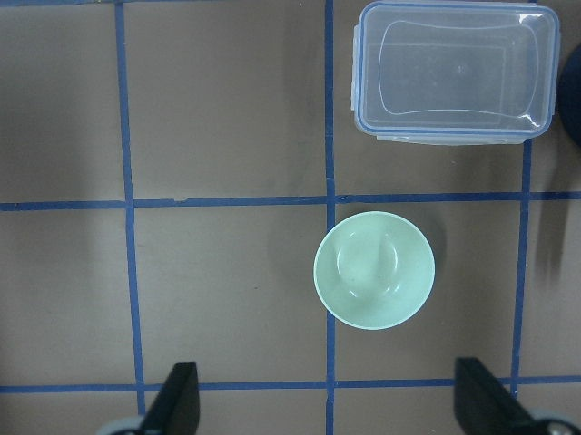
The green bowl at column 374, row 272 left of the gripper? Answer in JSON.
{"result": false}
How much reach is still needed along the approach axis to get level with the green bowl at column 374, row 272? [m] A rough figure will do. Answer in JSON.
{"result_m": 0.36}
